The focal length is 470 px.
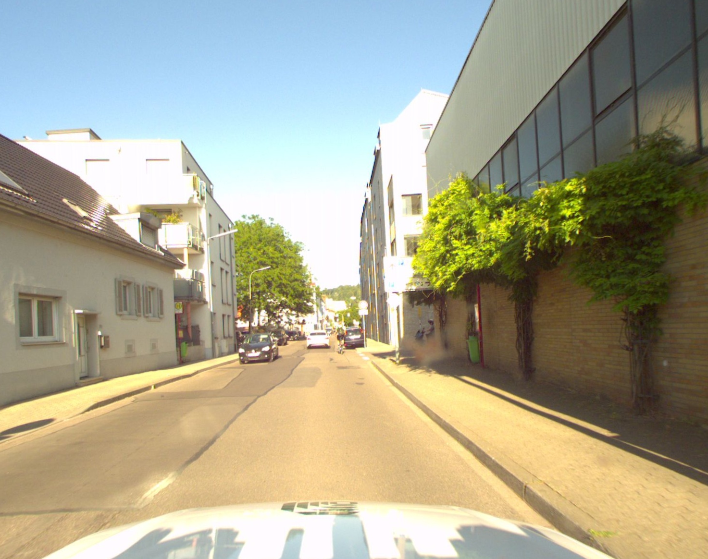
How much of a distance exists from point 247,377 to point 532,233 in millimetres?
11375

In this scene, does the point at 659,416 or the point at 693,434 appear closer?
the point at 693,434

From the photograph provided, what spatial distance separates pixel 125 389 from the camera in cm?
1312

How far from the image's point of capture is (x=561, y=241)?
6682 mm

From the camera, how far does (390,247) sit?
1324 inches

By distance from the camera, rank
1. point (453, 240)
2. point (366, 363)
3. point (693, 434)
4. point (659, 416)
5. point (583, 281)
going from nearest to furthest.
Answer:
point (693, 434) < point (659, 416) < point (583, 281) < point (453, 240) < point (366, 363)

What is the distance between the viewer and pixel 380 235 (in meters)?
37.2

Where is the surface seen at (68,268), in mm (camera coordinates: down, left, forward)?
(-330, 8360, 12915)

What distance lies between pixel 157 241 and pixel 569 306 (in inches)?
660

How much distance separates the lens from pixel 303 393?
1136 centimetres

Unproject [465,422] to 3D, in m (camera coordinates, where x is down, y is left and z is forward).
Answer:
(2.07, -1.58, 6.80)

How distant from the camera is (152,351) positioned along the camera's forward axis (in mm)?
18265

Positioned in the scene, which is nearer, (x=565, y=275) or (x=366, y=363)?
(x=565, y=275)

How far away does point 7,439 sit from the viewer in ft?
25.2

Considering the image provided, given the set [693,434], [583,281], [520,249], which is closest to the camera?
[693,434]

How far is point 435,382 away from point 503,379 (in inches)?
61.2

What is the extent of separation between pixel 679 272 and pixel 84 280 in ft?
47.4

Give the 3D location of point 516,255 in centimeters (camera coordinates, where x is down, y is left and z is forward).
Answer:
(-38, -275, 841)

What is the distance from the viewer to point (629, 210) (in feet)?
20.3

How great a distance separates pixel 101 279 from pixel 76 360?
3.03m

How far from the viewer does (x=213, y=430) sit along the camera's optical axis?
23.7ft

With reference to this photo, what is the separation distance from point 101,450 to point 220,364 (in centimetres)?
1608

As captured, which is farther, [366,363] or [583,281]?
[366,363]
